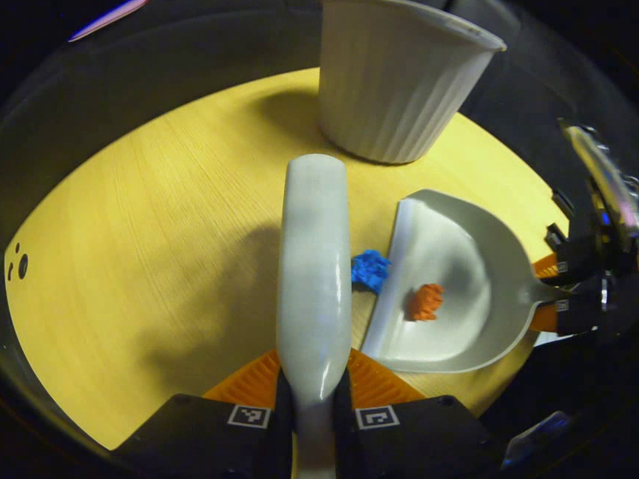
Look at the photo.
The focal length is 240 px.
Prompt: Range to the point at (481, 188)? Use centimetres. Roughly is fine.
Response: 31 cm.

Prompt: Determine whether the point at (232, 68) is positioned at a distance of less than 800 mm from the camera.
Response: Yep.

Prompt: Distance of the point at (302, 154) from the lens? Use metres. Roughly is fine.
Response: 0.31 m.

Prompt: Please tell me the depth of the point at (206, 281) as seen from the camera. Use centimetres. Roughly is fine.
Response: 22 cm.

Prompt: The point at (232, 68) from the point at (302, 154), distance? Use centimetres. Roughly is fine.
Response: 29 cm.

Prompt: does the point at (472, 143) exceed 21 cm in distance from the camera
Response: Yep.

